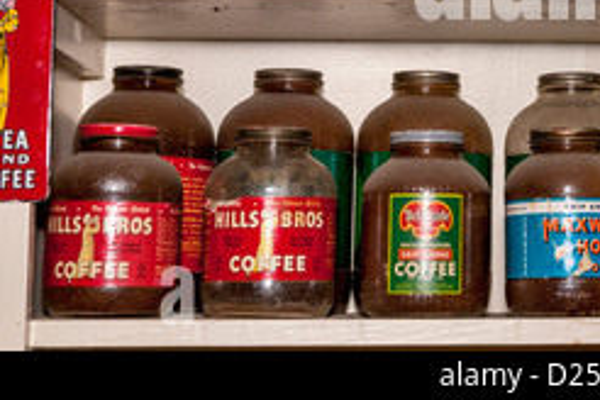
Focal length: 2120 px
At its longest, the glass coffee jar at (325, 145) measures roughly 0.2 m.
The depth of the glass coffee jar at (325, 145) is 1.9 m.
